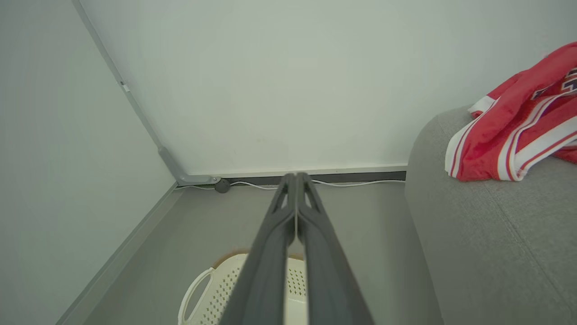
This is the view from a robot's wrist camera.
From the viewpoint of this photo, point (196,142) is 0.854 meters away.
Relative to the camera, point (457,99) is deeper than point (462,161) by 0.256 meters.
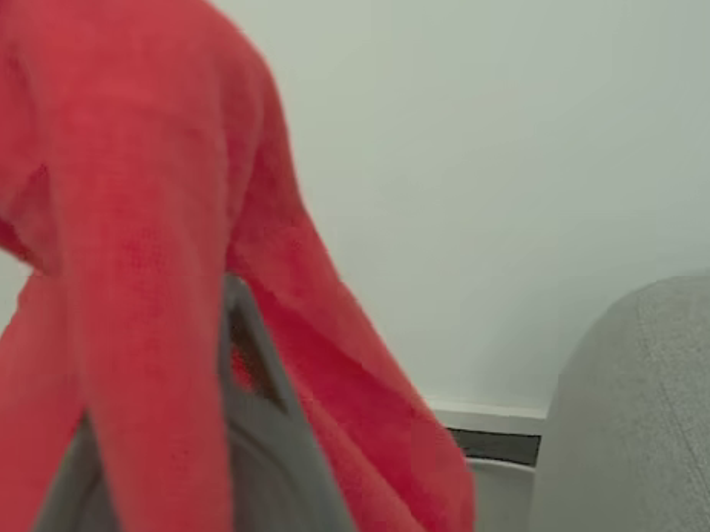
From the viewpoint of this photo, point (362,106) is 0.660 meters away.
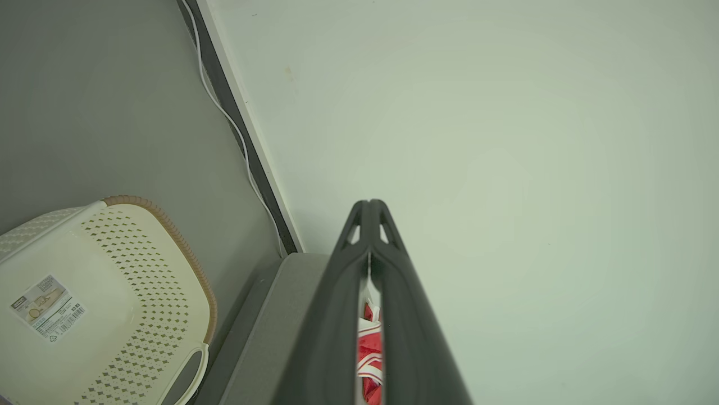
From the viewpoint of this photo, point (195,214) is 0.610 meters away.
